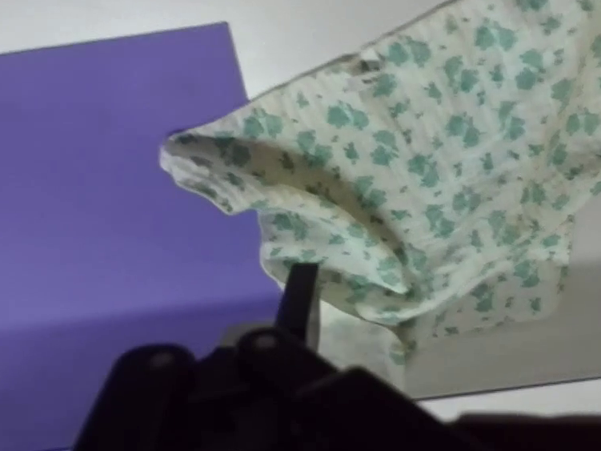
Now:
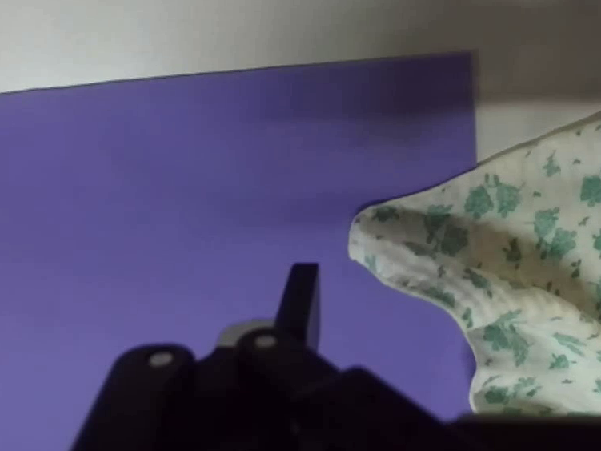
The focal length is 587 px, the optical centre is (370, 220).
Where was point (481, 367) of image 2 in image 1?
[265, 241]
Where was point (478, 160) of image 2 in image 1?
[248, 99]
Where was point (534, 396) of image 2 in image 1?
[324, 263]
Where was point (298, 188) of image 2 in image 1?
[123, 123]
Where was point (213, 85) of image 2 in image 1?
[50, 56]
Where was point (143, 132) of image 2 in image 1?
[9, 90]
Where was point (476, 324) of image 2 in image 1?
[235, 208]
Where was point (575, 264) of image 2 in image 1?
[335, 169]
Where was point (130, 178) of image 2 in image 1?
[6, 121]
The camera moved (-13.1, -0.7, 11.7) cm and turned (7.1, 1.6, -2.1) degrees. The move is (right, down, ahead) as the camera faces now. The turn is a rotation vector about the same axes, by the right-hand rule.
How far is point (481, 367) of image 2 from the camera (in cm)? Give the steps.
Match in image 1: (265, 241)
Lens distortion: small
With the camera's turn undone = (265, 241) rotated by (-7.1, -1.6, 2.1) degrees = (245, 311)
Parallax in x = 245 - 481 = -236 px
Pixels from centre = 245 - 370 = -125 px
Depth = (focal length * move right - pixels from centre * move ahead) / parallax = (587 * (-13.1) - (-125) * 11.7) / (-236) = (-7689.7 - (-1462.5)) / (-236) = -6227.2 / (-236) = 26.4 cm
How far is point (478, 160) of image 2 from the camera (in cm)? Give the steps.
Match in image 1: (248, 99)
Lens distortion: small
With the camera's turn undone = (248, 99) rotated by (-7.1, -1.6, 2.1) degrees = (236, 168)
Parallax in x = 236 - 478 = -242 px
Pixels from centre = 236 - 370 = -134 px
Depth = (focal length * move right - pixels from centre * move ahead) / parallax = (587 * (-13.1) - (-134) * 11.7) / (-242) = (-7689.7 - (-1567.8)) / (-242) = -6121.9 / (-242) = 25.3 cm
